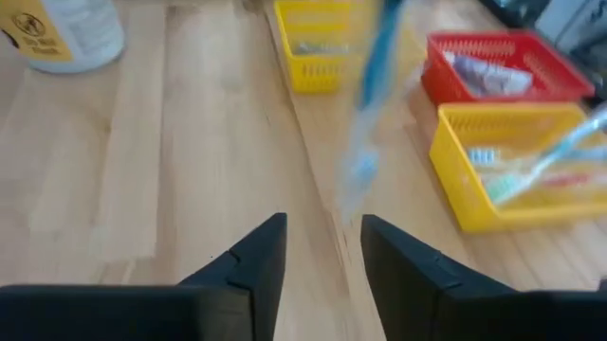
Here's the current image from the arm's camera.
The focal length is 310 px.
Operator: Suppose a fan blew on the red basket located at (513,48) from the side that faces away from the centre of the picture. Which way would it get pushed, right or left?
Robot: left
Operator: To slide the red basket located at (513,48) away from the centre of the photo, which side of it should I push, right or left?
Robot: left
